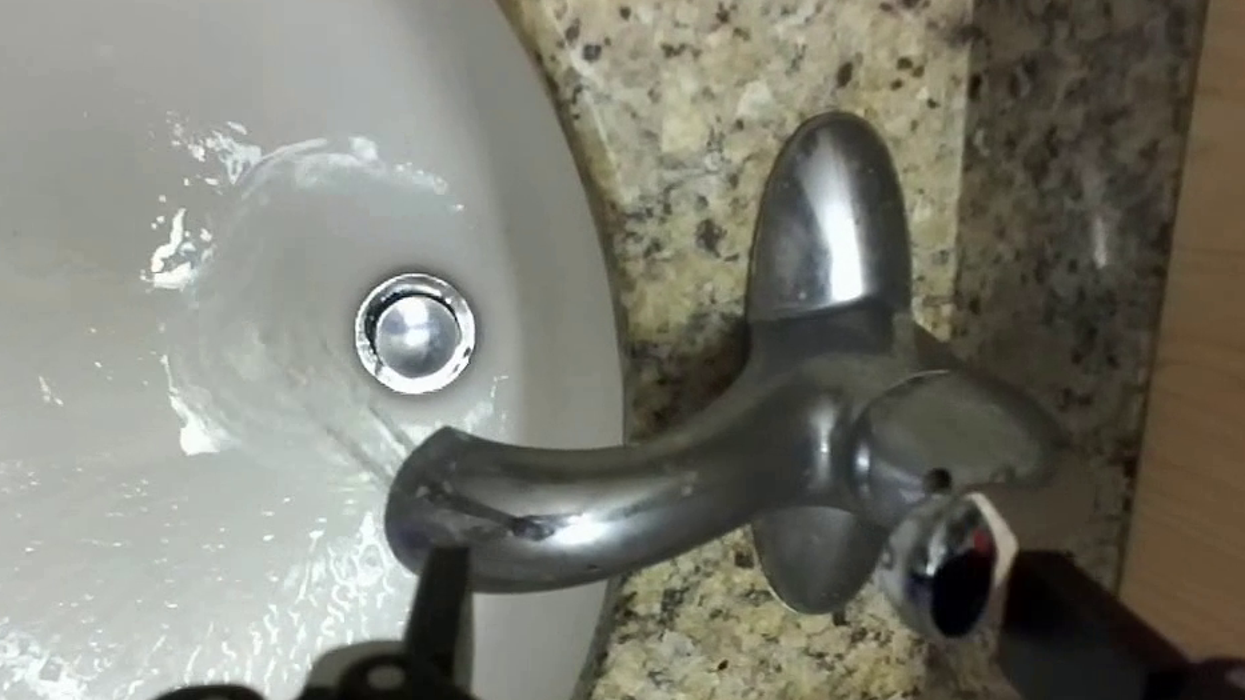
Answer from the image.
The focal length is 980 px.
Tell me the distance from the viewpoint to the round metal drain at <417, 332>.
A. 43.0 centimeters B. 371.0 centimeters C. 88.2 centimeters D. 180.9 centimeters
A
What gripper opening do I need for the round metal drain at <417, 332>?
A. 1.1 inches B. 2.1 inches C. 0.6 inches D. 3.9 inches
B
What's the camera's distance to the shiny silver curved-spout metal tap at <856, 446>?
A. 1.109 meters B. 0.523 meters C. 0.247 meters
C
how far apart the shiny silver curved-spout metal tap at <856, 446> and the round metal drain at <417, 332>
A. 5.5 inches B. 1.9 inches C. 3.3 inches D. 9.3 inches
D
